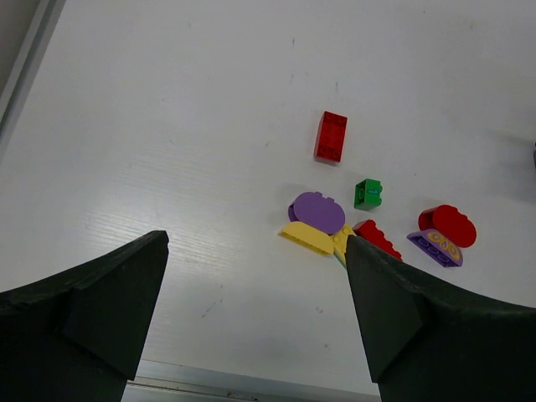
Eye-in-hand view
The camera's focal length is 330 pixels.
Question: Turned upside down, would this picture show the small green brick near (367, 198) on the gripper's left?
a) no b) yes
Answer: b) yes

Question: Suppose the picture is shown in a mirror. Does the small green brick near (367, 198) then appear on the right?
a) no b) yes
Answer: a) no

